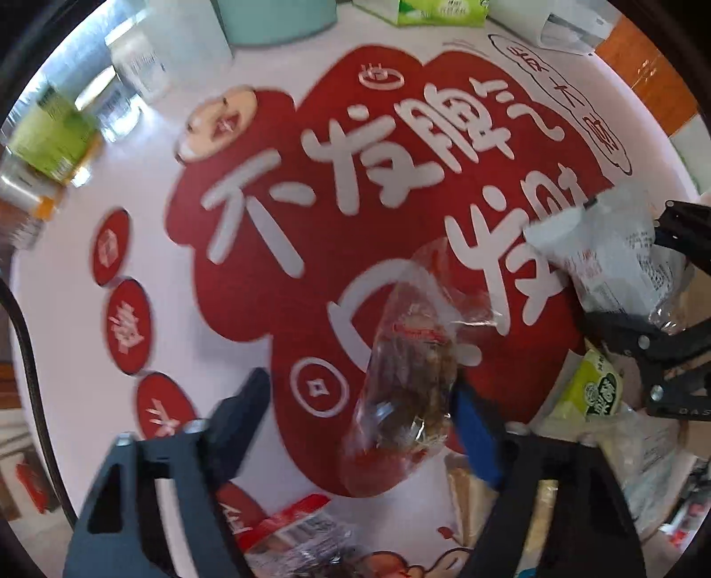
Query: distance from camera to the spot at x=200, y=221? (Unit: cm) Use a full sentence.
Result: The z-distance from the camera to the spot at x=200, y=221 is 13.7 centimeters.
Query: What's the range from the camera to the spot at x=288, y=406? (Unit: cm) Use a full sentence.
Result: The spot at x=288, y=406 sits 12.2 centimeters from the camera.
Query: How far is the spot at x=475, y=279 from where the picture was taken? (Unit: cm) Use a full sentence.
Result: From the lens, the spot at x=475, y=279 is about 12.9 centimeters away.
Query: What's the depth of the spot at x=418, y=265 in this frame? (Unit: cm) Use a full sentence.
Result: The spot at x=418, y=265 is at a depth of 13.0 centimeters.
Query: What distance is the spot at x=397, y=180 from the camera at? (Unit: cm) Use a full sentence.
Result: The z-distance from the camera to the spot at x=397, y=180 is 13.7 centimeters.
Query: For this image, determine the depth of the spot at x=359, y=174. (Unit: cm) Use a full sentence.
Result: The spot at x=359, y=174 is at a depth of 13.8 centimeters.
Query: Estimate depth: the spot at x=388, y=138. (Unit: cm) Use a full sentence.
Result: Judging by eye, the spot at x=388, y=138 is 14.2 centimeters from the camera.
